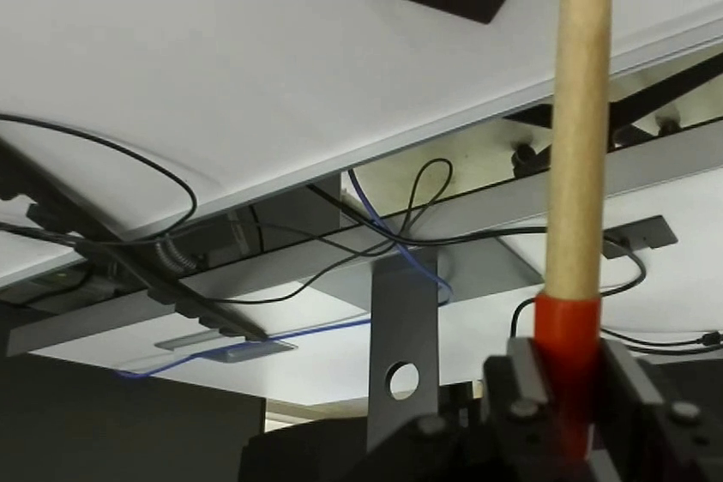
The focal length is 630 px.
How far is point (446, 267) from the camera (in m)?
0.67
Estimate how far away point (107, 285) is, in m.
0.86
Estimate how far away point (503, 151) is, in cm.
171.3
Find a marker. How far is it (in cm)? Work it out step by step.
Pixel: (575, 172)
Edges: (547, 228), (601, 230)
Size in pixels = √((601 - 547)² + (230 - 228)²) = 54 px
True size ≈ 1.3 cm
Depth = focal length · true size / size in pixels = 630 · 1.3 / 54 = 15.2 cm
